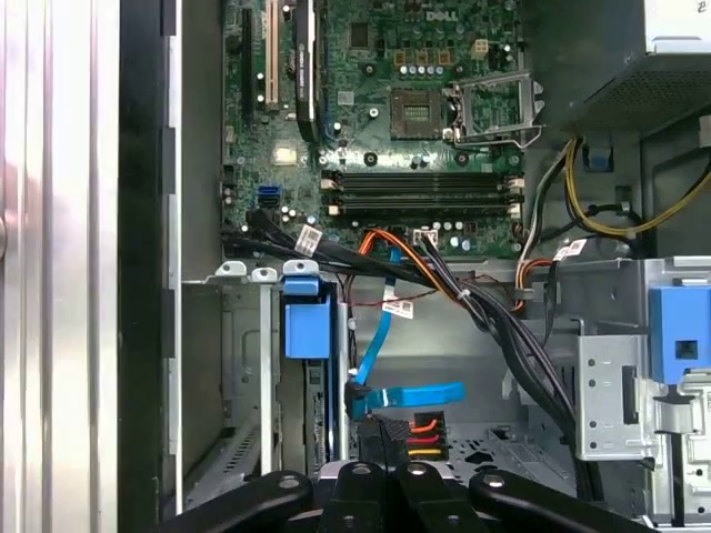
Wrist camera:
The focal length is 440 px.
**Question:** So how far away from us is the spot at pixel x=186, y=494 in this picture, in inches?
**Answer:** 8.8 in

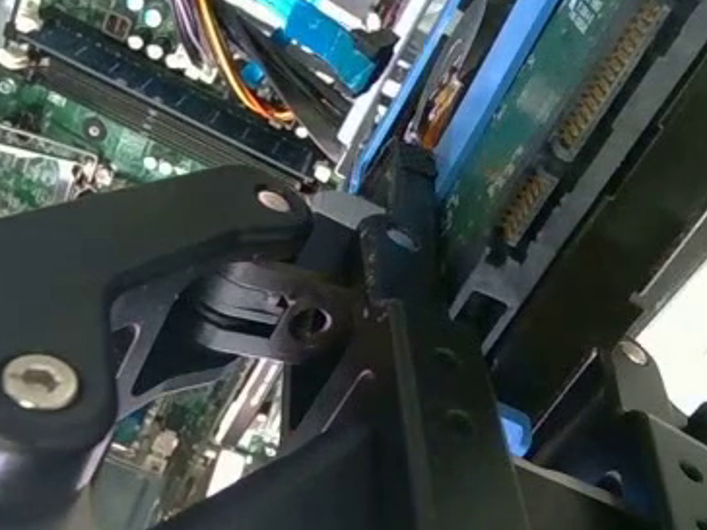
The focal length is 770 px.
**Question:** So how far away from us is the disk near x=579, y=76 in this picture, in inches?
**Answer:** 4.1 in

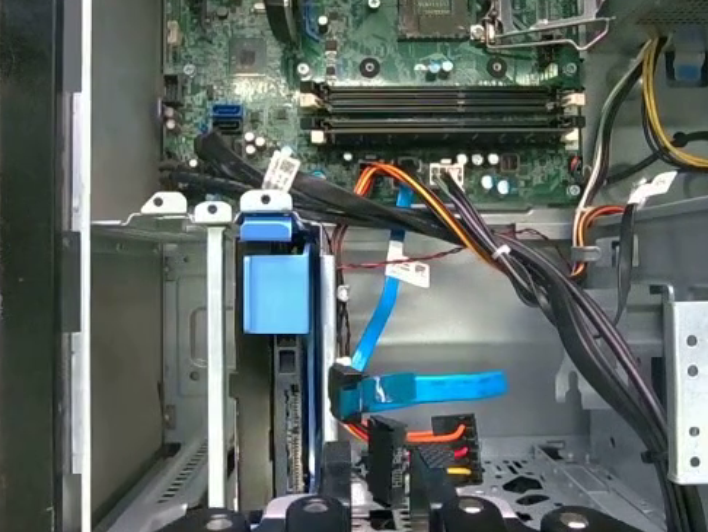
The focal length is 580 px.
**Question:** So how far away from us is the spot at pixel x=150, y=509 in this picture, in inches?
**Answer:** 9.1 in

